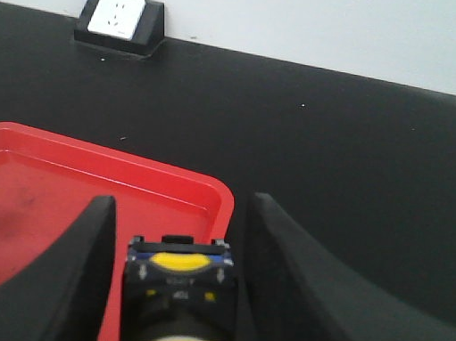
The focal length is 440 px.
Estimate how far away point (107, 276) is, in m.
0.106
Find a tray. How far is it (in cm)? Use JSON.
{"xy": [33, 178], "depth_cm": 53.5}
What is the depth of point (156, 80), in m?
0.726
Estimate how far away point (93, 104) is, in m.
0.664
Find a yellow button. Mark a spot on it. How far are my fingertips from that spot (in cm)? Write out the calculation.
Where the fingertips would meet: pixel (180, 227), depth ~ 12.0 cm
Yellow button: pixel (172, 261), depth ~ 12.3 cm
Ahead = object depth - fingertip depth = 12.3 - 12.0 = 0.3 cm
Right of the fingertips ~ -0.2 cm
Down from the fingertips ~ 1.0 cm
Straight-line distance = sqrt(ahead**2 + right**2 + down**2) = sqrt(0.3**2 + (-0.2)**2 + 1.0**2) = 1.1 cm
